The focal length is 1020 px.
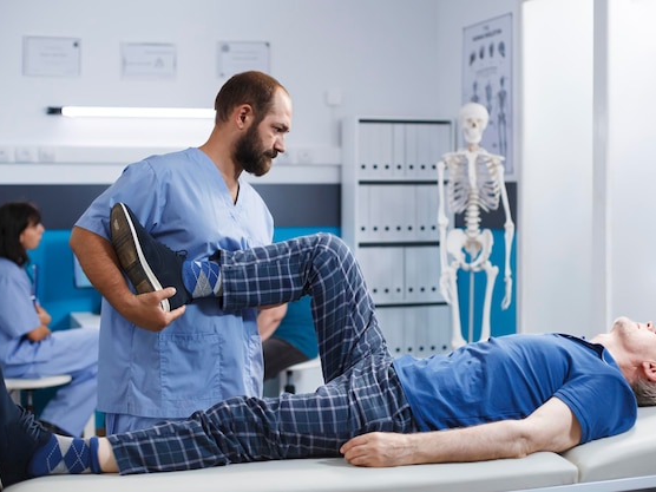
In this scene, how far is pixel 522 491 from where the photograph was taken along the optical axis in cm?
208

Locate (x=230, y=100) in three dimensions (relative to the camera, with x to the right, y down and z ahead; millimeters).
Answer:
(-237, -353, 2482)

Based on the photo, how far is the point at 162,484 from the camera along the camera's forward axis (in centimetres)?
199

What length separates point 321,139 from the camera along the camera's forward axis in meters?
5.27

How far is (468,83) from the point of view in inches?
200

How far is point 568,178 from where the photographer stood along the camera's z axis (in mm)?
3623

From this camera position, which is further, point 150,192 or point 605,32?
point 605,32

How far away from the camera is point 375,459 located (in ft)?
6.89

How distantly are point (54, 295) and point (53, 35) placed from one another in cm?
124

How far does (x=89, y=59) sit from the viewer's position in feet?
16.1

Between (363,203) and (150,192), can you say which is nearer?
(150,192)

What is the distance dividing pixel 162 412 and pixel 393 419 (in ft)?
1.79

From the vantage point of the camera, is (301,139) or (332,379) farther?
(301,139)

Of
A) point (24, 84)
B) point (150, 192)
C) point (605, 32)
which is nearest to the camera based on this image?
point (150, 192)

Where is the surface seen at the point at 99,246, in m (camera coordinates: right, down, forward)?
(-0.53, 0.00, 2.35)

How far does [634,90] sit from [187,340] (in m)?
1.68

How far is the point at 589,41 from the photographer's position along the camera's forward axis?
3.59m

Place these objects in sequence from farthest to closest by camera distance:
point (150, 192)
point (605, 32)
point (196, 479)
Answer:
point (605, 32) > point (150, 192) > point (196, 479)

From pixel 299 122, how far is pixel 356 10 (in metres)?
0.67

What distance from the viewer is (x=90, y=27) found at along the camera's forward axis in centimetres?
492

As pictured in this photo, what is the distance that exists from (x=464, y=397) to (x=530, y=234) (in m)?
1.42

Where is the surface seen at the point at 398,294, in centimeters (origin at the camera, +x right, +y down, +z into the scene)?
(35, 24, 510)

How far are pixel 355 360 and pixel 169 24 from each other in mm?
3082
